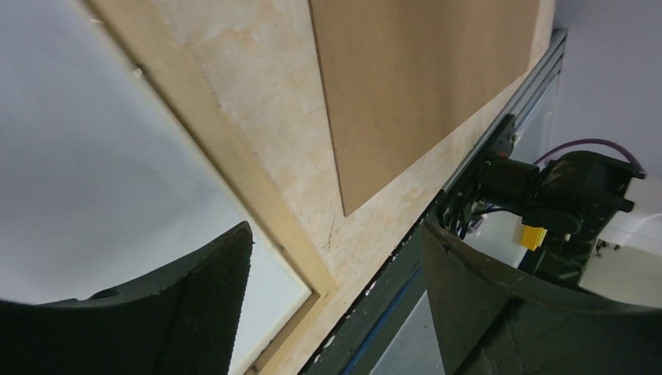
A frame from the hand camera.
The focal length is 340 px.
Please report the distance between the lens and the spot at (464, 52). 32.0 cm
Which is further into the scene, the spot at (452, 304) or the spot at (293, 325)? the spot at (293, 325)
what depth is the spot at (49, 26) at 11.0 cm
